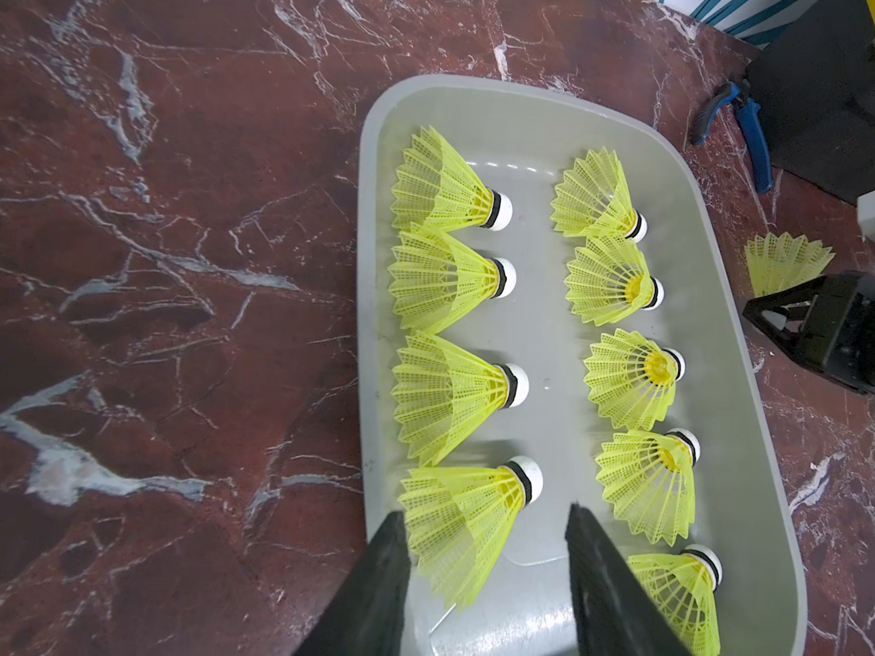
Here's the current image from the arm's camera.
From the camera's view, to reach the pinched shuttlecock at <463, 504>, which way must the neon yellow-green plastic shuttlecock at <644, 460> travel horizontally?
left

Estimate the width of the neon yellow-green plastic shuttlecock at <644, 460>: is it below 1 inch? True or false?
false

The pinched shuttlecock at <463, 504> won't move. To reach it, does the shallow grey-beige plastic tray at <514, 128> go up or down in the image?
down

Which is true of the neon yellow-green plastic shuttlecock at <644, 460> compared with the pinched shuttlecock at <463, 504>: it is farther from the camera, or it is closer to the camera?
farther

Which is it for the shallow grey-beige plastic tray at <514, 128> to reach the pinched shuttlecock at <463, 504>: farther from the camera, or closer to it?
closer

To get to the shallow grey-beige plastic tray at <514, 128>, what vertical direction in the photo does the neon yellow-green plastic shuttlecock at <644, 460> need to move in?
up

